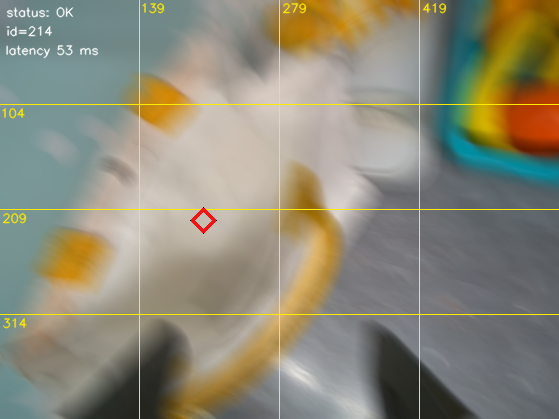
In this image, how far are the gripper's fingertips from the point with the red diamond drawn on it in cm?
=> 22.0
